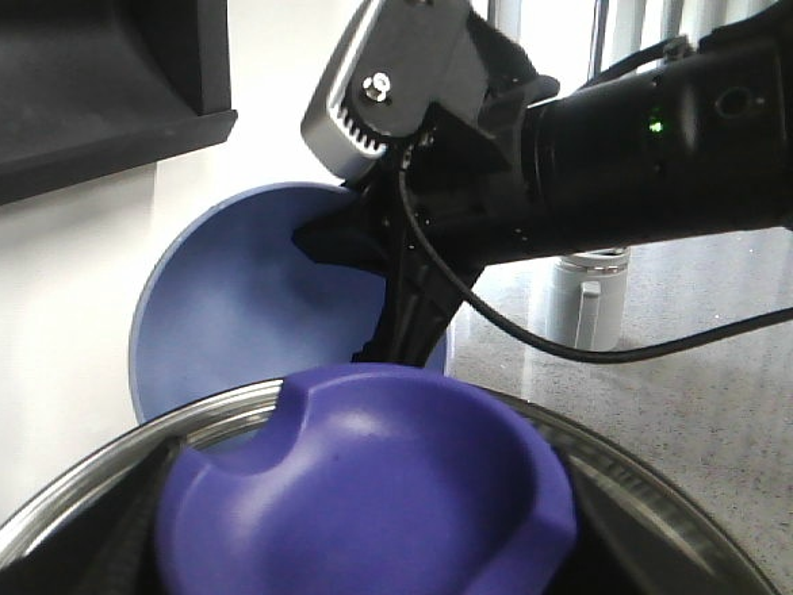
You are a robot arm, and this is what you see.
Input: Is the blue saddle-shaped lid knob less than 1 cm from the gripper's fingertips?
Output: no
